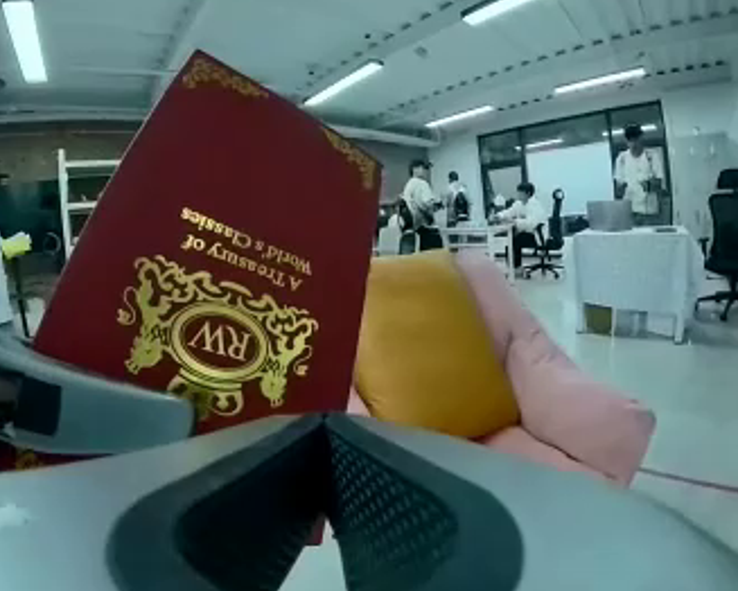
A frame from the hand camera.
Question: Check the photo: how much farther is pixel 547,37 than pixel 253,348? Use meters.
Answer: ~2.87 metres

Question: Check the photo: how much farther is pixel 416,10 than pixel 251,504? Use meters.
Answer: ~2.45 metres

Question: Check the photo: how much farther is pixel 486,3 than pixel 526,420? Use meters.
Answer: ~1.17 metres

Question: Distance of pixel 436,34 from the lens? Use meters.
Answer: ~2.75 metres

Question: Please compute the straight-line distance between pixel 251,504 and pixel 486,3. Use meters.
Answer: ~3.07 metres

